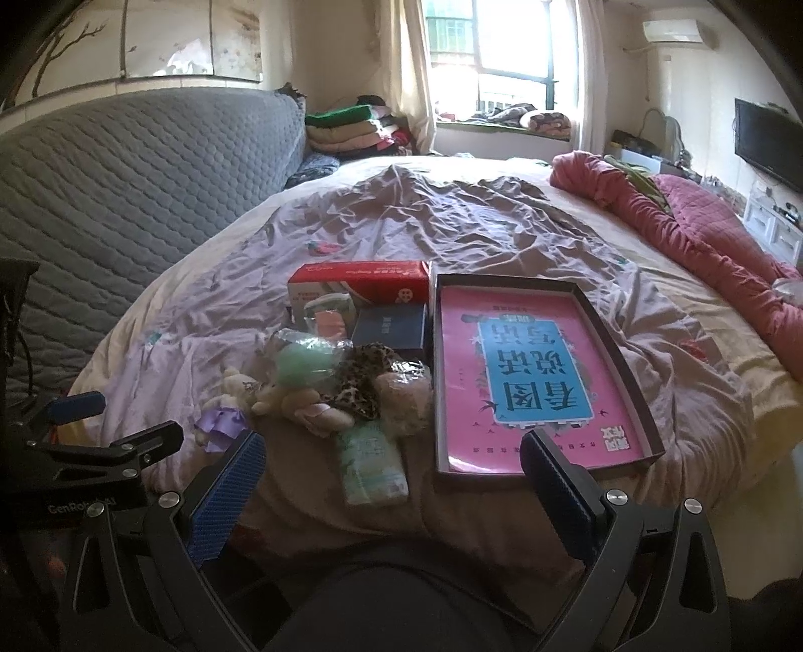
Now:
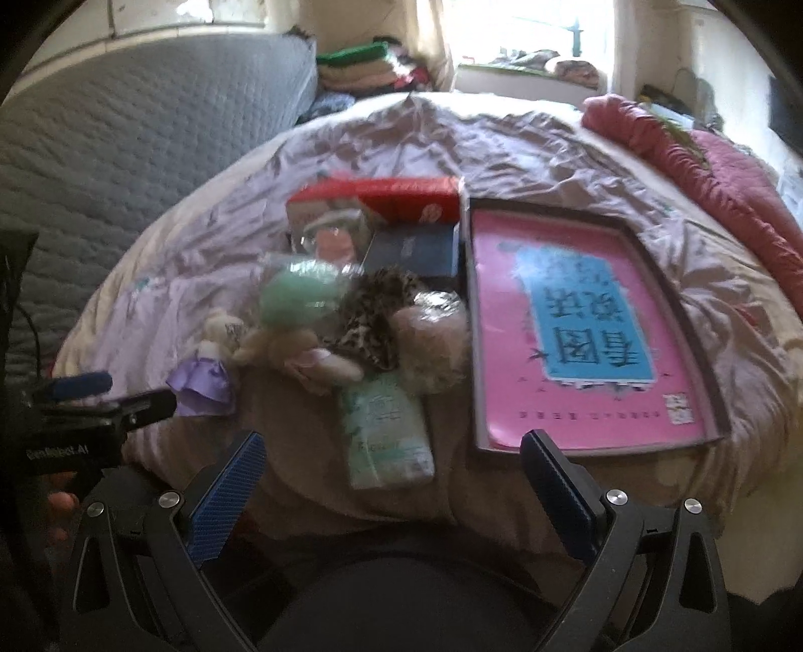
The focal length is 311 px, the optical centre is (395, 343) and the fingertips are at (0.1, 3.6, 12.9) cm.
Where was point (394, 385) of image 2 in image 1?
[377, 430]
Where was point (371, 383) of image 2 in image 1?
[360, 429]
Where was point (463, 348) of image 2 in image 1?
[428, 402]
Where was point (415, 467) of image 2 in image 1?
[394, 488]
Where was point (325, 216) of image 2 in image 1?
[321, 297]
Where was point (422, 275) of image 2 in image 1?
[397, 348]
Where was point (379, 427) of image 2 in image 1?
[367, 459]
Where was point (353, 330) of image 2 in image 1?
[346, 390]
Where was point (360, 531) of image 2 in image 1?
[356, 543]
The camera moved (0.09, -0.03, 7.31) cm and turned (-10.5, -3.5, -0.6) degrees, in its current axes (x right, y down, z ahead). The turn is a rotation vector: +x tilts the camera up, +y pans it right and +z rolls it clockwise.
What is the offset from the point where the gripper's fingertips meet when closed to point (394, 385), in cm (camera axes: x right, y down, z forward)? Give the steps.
Match in image 1: (377, 430)
Lens distortion: too large to triangulate
Depth ~ 19.6 cm
Right of the camera = (x - centre x) * depth / focal length = (394 - 395) * 19.6 / 311 = -0.1 cm
Down from the camera = (y - centre y) * depth / focal length = (385 - 343) * 19.6 / 311 = 2.6 cm
Offset = (right, down, depth) - fingertips = (-0.1, 2.6, 19.6) - (0.1, 3.6, 12.9) = (-0.2, -1.0, 6.7) cm
If I closed now, would that point be between the fingertips? no
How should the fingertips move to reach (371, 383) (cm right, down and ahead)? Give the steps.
Match in image 1: (360, 429)
Lens distortion: too large to triangulate
Depth ~ 19.4 cm
Right of the camera = (x - centre x) * depth / focal length = (371 - 395) * 19.4 / 311 = -1.5 cm
Down from the camera = (y - centre y) * depth / focal length = (383 - 343) * 19.4 / 311 = 2.5 cm
Offset = (right, down, depth) - fingertips = (-1.5, 2.5, 19.4) - (0.1, 3.6, 12.9) = (-1.6, -1.1, 6.5) cm
If I closed now, would that point be between the fingertips? no
